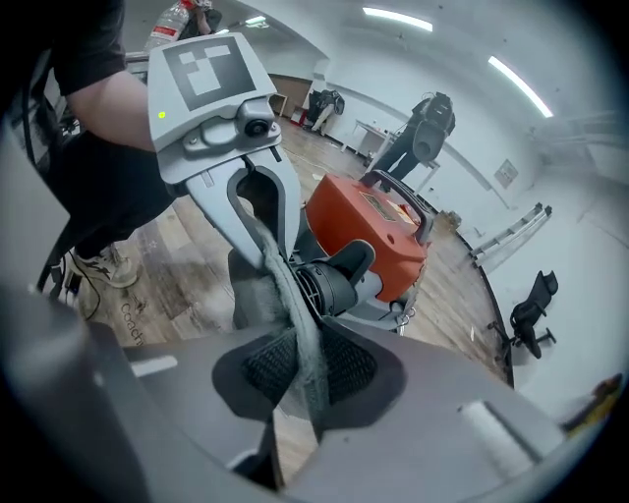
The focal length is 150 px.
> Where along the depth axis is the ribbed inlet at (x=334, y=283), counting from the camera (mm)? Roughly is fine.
Around 139 mm
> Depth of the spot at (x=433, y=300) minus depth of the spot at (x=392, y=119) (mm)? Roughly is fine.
Around -1774 mm
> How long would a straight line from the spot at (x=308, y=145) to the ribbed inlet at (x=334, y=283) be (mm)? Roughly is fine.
Around 2537 mm
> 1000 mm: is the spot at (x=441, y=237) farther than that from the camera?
Yes
